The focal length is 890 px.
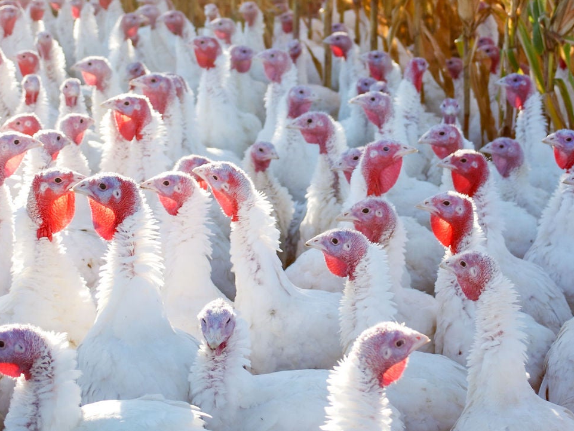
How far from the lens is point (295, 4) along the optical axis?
25.5 ft

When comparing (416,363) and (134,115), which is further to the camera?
(134,115)

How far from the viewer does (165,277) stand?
4.20 m

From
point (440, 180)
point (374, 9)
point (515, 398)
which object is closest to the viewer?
point (515, 398)

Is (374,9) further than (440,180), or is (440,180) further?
(374,9)

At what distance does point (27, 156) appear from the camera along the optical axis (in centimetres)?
513

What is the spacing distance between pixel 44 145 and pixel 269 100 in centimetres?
216

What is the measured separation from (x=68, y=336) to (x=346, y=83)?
379cm

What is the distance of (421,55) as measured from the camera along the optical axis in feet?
22.6

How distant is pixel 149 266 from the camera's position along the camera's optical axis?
12.1 feet

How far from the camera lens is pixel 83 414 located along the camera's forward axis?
3.07 meters

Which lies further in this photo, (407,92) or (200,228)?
(407,92)

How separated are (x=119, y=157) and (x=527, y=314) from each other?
2.38 m

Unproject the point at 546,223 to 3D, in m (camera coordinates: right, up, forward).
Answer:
(1.39, -0.04, 4.73)

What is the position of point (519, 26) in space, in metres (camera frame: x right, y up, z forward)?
(1.40, 1.14, 5.30)

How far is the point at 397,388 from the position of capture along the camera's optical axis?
3.49 metres

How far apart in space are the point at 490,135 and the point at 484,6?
95 cm

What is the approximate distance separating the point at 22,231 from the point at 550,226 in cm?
266

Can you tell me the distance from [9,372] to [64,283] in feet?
3.12

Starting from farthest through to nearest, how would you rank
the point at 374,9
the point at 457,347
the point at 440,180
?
1. the point at 374,9
2. the point at 440,180
3. the point at 457,347

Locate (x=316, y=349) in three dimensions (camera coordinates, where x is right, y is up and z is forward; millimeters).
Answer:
(130, -584, 3945)

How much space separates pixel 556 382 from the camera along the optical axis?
12.0 feet

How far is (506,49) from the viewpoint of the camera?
5718 millimetres
